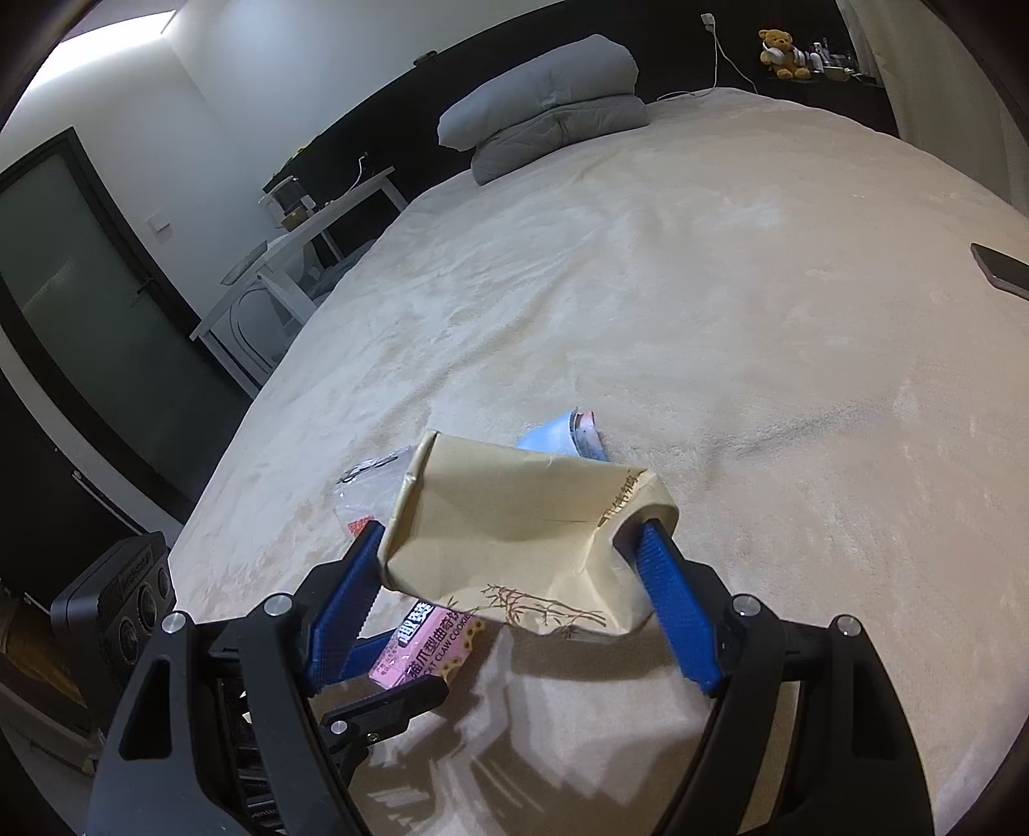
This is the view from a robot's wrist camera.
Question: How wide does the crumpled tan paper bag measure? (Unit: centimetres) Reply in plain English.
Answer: Maybe 5 centimeters.

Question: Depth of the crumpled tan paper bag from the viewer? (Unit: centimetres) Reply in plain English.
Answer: Somewhere near 11 centimeters.

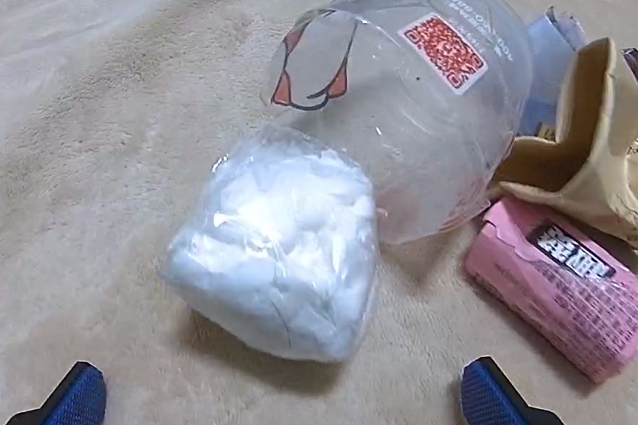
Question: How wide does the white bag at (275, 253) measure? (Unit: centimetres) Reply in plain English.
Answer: Maybe 4 centimeters.

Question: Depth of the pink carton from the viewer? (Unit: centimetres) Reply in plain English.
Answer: Somewhere near 11 centimeters.

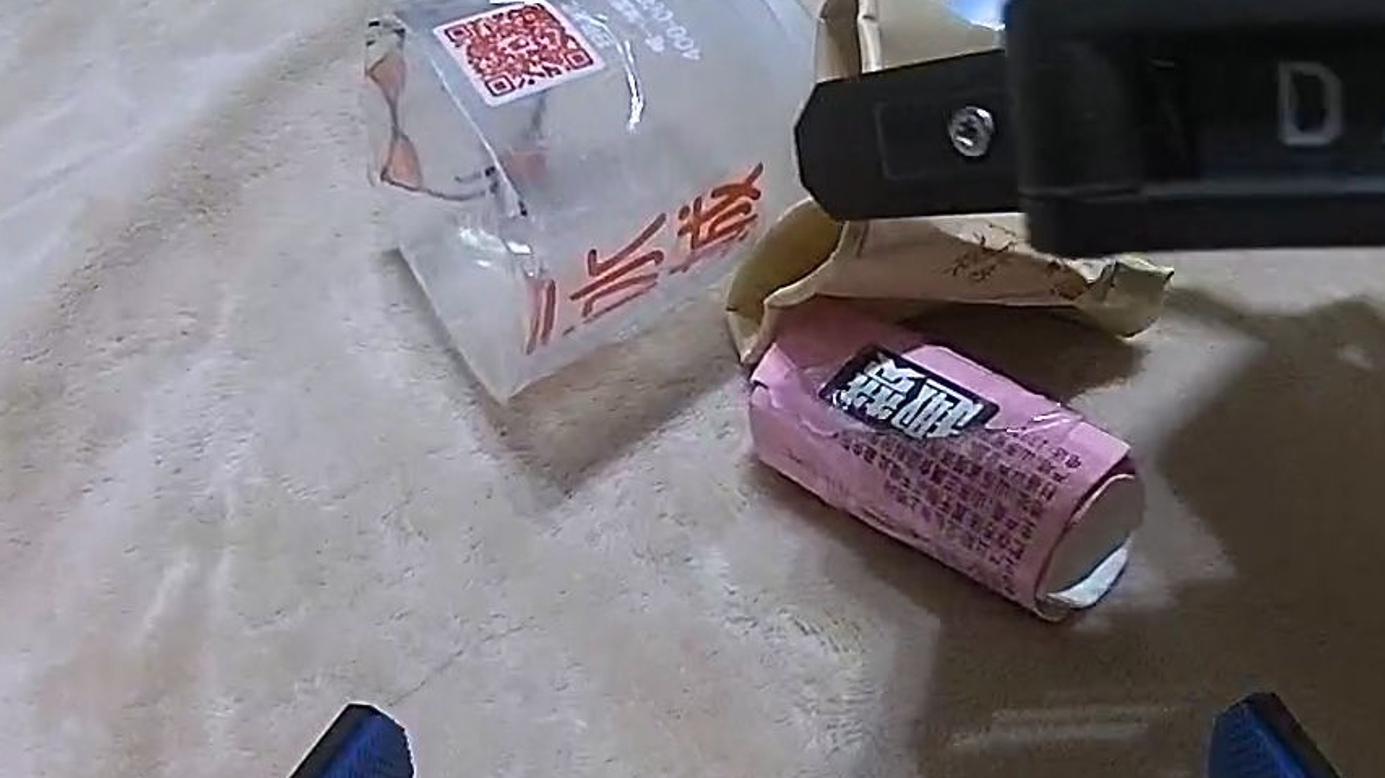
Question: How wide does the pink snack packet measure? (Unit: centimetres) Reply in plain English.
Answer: Maybe 3 centimeters.

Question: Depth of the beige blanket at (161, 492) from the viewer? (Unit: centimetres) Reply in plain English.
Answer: Somewhere near 16 centimeters.

